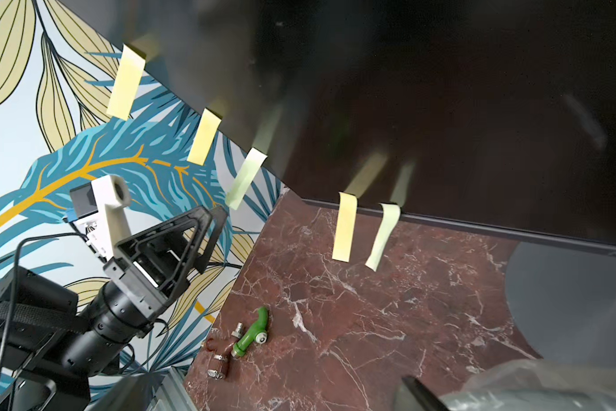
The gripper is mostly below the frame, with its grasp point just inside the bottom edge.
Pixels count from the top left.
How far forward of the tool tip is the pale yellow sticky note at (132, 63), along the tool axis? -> 9.2 in more.
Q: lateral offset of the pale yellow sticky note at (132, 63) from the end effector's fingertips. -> For the pale yellow sticky note at (132, 63): 4.8 in left.
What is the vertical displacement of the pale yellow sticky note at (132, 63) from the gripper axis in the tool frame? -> About 3.3 in up.
